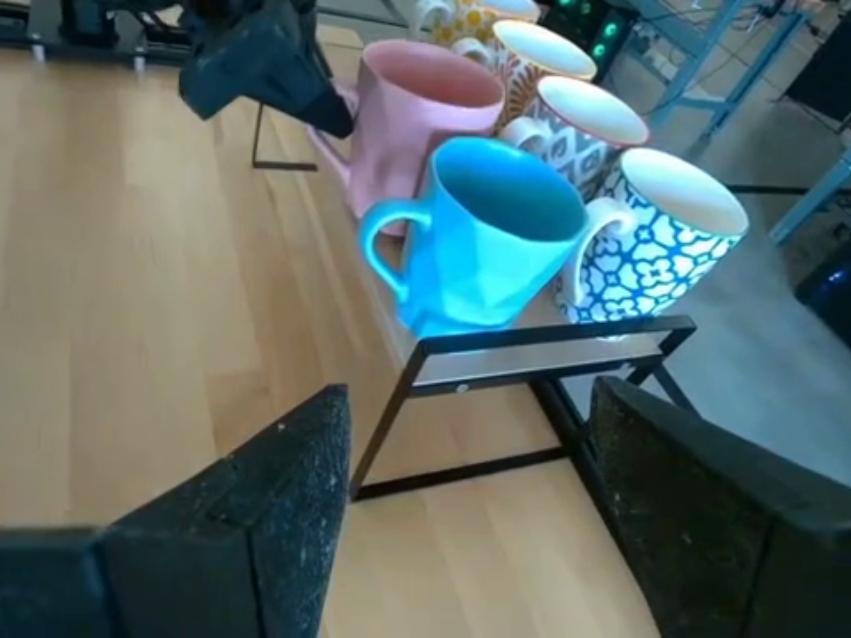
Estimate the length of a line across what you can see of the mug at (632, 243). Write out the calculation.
True size ≈ 12.5 cm
Opposite edges: (563, 313), (705, 172)
Size in the image = √((705 − 563)² + (313 − 172)²) = 200 px
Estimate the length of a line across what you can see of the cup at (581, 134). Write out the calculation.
True size ≈ 6.3 cm
Opposite edges: (532, 99), (611, 156)
Size in the image = √((611 − 532)² + (156 − 99)²) = 97 px
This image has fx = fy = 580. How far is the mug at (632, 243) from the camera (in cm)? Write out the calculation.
Depth = focal length × true size / size in the image = 580 × 12.5 / 200 = 36.2 cm
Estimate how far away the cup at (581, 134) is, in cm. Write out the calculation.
Depth = focal length × true size / size in the image = 580 × 6.3 / 97 = 37.7 cm
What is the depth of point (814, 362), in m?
2.17
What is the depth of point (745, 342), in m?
2.11
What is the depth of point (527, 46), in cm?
42.7
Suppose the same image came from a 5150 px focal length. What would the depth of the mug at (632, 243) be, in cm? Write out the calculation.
Depth = focal length × true size / size in the image = 5150 × 12.5 / 200 = 321.9 cm
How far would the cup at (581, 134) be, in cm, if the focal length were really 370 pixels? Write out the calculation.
Depth = focal length × true size / size in the image = 370 × 6.3 / 97 = 24.0 cm
